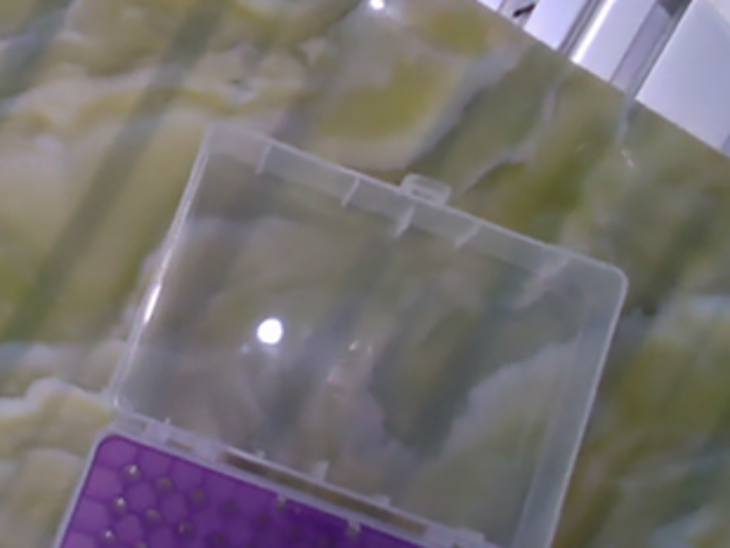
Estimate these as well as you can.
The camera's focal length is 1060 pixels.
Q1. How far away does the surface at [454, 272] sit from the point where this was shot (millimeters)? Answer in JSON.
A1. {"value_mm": 325}

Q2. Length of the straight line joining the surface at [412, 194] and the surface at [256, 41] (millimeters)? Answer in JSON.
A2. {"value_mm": 65}

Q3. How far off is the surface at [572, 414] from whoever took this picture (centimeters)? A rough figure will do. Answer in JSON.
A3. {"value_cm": 33}

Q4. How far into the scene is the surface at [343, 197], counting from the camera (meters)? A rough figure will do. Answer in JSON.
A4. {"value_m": 0.32}

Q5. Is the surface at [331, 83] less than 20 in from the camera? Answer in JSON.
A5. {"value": true}

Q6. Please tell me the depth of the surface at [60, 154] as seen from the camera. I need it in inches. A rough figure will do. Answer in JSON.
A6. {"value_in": 12}

